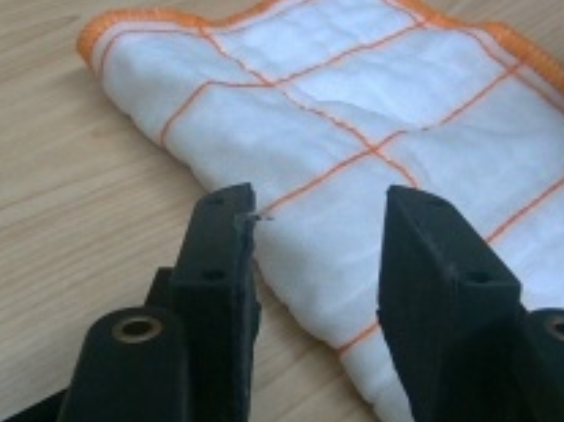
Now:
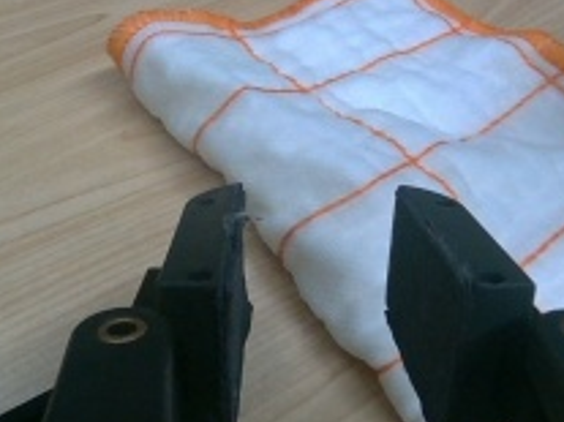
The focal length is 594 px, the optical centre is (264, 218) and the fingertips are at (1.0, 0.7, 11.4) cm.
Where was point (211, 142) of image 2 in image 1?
[177, 136]
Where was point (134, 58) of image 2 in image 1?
[103, 57]
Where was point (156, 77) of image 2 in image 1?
[124, 75]
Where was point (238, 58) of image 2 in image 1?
[204, 55]
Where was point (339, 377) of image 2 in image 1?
[302, 359]
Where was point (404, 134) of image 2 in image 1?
[365, 124]
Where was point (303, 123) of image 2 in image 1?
[266, 116]
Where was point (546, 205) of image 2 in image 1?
[504, 190]
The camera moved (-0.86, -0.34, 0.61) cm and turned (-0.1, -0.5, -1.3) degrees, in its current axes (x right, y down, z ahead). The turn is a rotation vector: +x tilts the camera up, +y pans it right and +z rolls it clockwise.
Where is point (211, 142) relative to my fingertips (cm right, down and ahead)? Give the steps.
Match in image 1: (177, 136)
Lens distortion: small
Corrected for the turn = (177, 136) rotated by (0.1, 0.5, 1.3) degrees = (184, 133)
Shift in x = 184 - 211 = -27 px
Pixels from centre = 184 - 264 = -80 px
Depth = (focal length × move right - pixels from centre × move ahead) / shift = (594 × (-0.86) - (-80) × 0.61) / (-27) = (-510.84 - (-48.8)) / (-27) = -462.04 / (-27) = 17.1 cm
Right of the camera = (x - centre x) × depth / focal length = (211 - 264) × 17.1 / 594 = -1.5 cm
Down from the camera = (y - centre y) × depth / focal length = (142 - 218) × 17.1 / 594 = -2.2 cm
From the fingertips = (right, down, depth) - fingertips = (-1.5, -2.2, 17.1) - (1.0, 0.7, 11.4) = (-2.5, -2.9, 5.7) cm
Would closing now pinch that exact spot? no
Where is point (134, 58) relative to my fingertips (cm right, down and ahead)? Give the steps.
Match in image 1: (103, 57)
Lens distortion: small
Corrected for the turn = (103, 57) rotated by (0.1, 0.5, 1.3) degrees = (112, 53)
Shift in x = 112 - 134 = -22 px
Pixels from centre = 112 - 264 = -152 px
Depth = (focal length × move right - pixels from centre × move ahead) / shift = (594 × (-0.86) - (-152) × 0.61) / (-22) = (-510.84 - (-92.72)) / (-22) = -418.12 / (-22) = 19.0 cm
Right of the camera = (x - centre x) × depth / focal length = (134 - 264) × 19.0 / 594 = -4.2 cm
Down from the camera = (y - centre y) × depth / focal length = (58 - 218) × 19.0 / 594 = -5.1 cm
From the fingertips = (right, down, depth) - fingertips = (-4.2, -5.1, 19.0) - (1.0, 0.7, 11.4) = (-5.2, -5.8, 7.6) cm
Would closing now pinch that exact spot? no
